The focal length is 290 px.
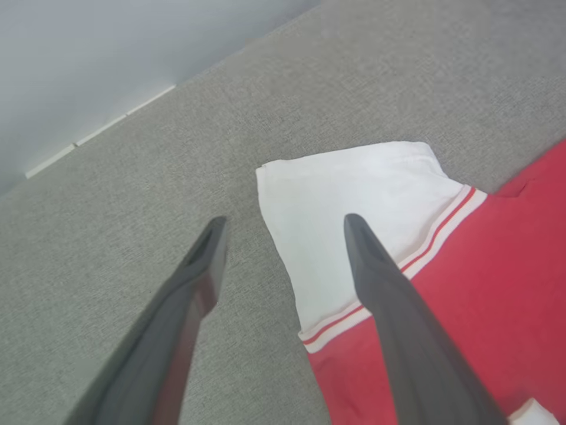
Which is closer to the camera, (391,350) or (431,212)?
(391,350)

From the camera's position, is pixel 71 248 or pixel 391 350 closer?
pixel 391 350

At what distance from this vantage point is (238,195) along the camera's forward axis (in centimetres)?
22.1

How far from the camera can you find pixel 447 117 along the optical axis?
0.224 m

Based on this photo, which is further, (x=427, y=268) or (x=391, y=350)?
(x=427, y=268)

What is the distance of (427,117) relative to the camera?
0.224m

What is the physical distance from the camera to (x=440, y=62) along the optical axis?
0.770 feet

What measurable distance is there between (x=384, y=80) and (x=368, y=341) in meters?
0.206

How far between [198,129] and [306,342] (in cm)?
18.2

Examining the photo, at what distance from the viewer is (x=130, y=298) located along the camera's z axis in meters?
0.213

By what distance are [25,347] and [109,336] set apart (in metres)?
0.064

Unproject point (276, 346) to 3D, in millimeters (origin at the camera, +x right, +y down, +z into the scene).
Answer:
(-4, 92, 202)

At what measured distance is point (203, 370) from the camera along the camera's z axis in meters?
0.202

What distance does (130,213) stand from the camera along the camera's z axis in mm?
224

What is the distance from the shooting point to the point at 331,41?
0.806ft

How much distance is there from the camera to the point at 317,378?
0.650ft

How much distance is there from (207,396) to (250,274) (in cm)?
8.6

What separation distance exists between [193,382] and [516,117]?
32.3 cm

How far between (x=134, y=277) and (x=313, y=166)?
15.4 cm

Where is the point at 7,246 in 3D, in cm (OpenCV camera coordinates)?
(-21.3, 2.6, 22.7)

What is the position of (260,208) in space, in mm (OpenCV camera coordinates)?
(-17, -3, 218)
